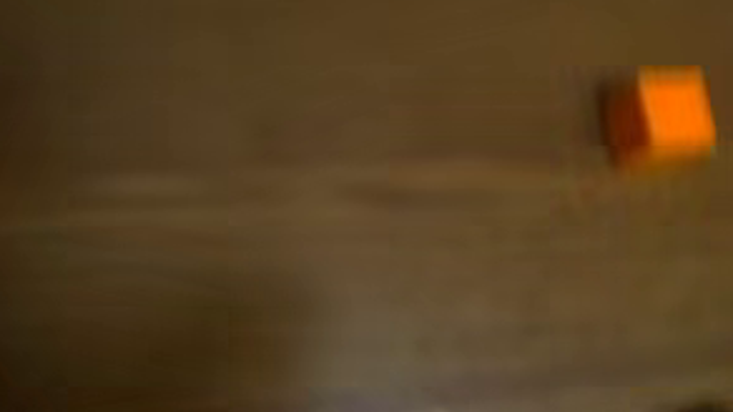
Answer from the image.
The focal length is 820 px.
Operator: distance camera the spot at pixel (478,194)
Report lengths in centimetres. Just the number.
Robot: 29
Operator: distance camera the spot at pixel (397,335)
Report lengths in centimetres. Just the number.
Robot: 27
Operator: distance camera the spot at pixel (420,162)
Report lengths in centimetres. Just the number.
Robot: 29
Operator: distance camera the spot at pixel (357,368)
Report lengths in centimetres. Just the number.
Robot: 26
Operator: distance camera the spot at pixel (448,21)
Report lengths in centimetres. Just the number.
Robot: 31
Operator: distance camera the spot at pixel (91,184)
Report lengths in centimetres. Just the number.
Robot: 26
